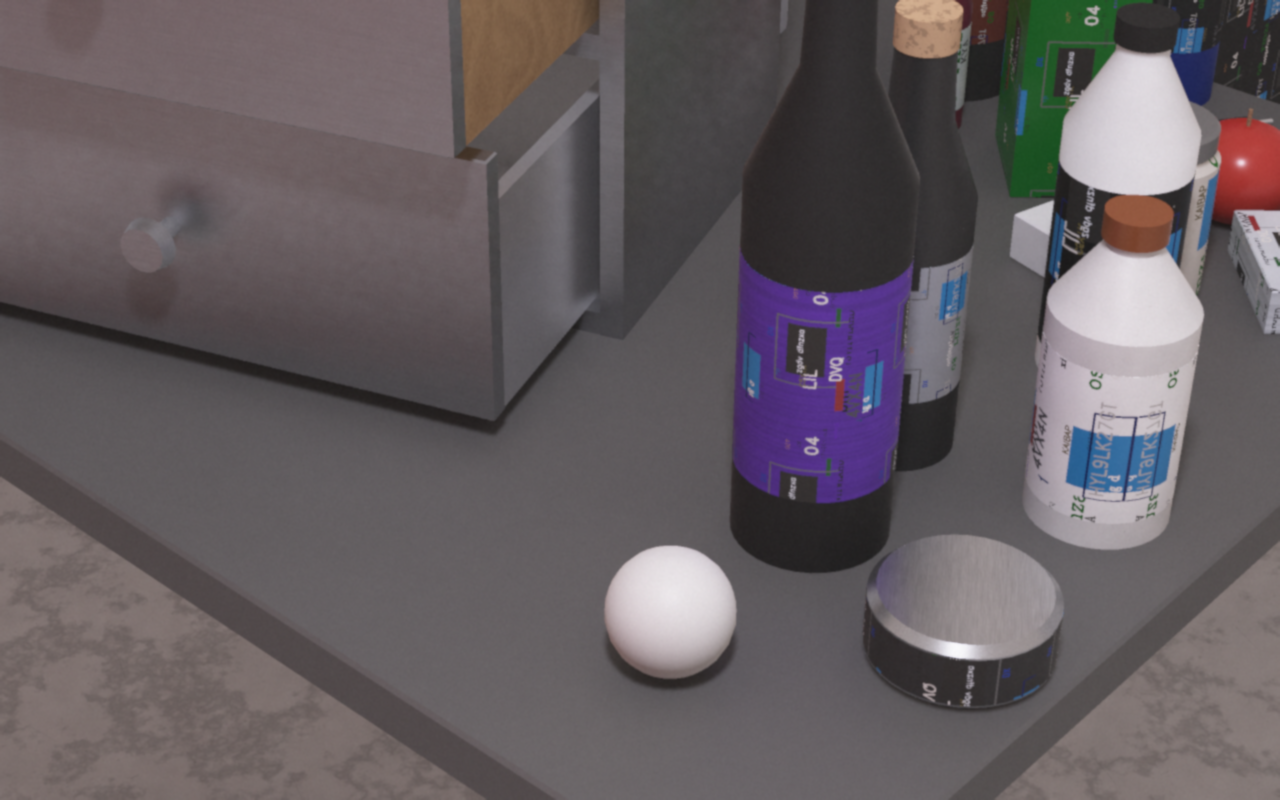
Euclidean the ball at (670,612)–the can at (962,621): 125 mm.
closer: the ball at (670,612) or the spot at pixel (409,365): The ball at (670,612).
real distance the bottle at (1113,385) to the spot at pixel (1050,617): 116 mm.
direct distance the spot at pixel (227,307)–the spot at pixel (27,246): 119 mm.
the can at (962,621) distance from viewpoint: 963 mm.
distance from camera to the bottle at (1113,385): 1015 mm.
